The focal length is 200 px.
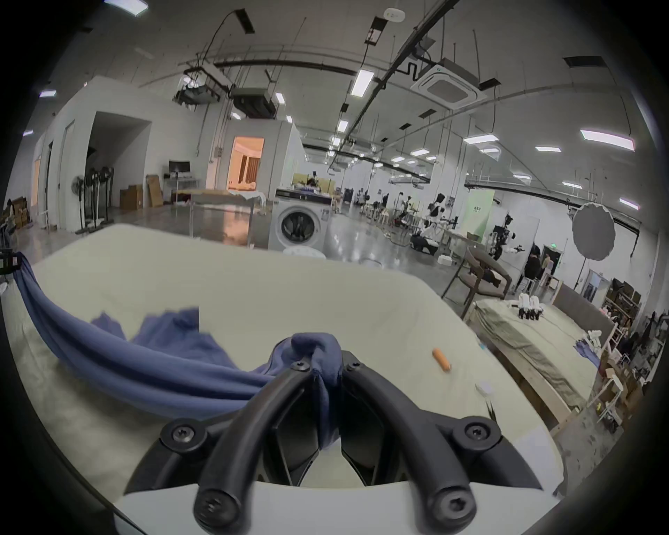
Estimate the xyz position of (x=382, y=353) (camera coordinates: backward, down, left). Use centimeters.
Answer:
(-45.1, 21.0, -11.6)

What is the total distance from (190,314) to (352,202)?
7937 mm

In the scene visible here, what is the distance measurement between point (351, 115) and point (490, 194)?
6.794 m

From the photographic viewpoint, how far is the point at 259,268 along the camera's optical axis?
2.435ft

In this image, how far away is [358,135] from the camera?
24.555ft

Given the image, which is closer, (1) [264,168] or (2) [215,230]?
(2) [215,230]

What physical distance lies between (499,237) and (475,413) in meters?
4.181

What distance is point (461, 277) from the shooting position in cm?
189.8

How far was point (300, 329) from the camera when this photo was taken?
47.6cm

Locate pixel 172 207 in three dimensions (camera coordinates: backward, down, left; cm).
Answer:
(-403.7, -164.3, 439.8)

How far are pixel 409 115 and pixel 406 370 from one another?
971.5cm

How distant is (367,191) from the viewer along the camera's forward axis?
7.680 m

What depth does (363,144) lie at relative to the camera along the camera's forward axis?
721.5 centimetres

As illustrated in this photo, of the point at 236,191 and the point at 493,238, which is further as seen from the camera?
the point at 493,238

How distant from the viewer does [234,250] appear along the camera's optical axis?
2.799ft

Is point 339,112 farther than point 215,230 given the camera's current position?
Yes

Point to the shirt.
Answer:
(145, 358)

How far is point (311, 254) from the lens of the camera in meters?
1.403
